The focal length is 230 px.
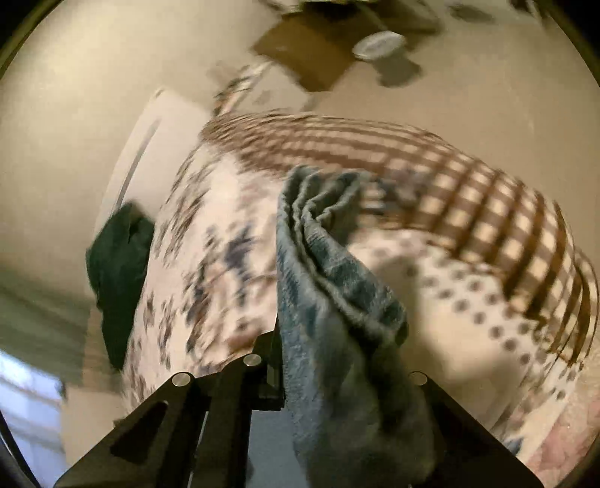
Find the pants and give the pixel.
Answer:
[330, 270]

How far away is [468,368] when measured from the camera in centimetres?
10.9

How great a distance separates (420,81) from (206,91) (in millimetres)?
1363

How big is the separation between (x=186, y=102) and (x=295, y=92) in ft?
2.509

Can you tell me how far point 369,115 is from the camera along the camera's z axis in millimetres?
891

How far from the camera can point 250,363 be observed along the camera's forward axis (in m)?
0.076

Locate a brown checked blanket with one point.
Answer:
(469, 195)

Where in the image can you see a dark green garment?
(120, 270)

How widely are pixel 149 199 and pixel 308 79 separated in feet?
4.527

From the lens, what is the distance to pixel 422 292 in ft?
0.501

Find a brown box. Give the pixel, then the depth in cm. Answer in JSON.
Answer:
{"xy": [304, 56], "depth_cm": 111.8}

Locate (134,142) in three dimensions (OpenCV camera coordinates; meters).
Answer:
(-1.083, -0.746, 1.133)

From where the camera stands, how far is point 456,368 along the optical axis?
116 mm

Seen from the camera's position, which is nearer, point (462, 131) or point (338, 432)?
point (338, 432)

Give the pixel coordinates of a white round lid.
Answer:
[379,45]

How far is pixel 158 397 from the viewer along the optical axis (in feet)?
0.171

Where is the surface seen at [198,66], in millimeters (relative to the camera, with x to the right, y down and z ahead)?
(-691, -1324, 1119)

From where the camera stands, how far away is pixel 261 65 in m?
1.154

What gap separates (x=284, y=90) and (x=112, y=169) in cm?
128.5

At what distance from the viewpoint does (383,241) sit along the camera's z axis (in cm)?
19.0

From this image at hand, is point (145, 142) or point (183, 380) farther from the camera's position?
point (145, 142)

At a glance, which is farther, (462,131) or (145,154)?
(145,154)
